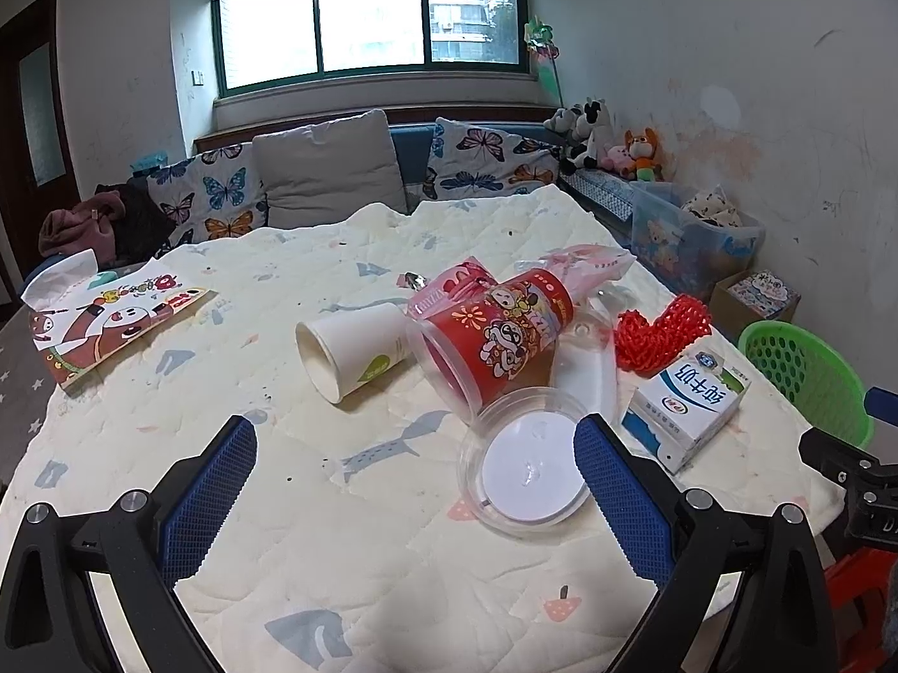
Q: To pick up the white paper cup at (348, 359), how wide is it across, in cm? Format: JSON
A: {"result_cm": 6}
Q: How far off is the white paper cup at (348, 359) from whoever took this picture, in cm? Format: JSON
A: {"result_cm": 30}
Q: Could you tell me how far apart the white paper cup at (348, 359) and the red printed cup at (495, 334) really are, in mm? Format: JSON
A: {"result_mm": 113}
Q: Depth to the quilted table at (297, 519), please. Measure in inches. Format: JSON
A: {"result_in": 9}
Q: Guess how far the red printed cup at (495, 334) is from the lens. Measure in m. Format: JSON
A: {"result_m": 0.26}
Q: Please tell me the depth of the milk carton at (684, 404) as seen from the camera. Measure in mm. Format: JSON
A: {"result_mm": 227}
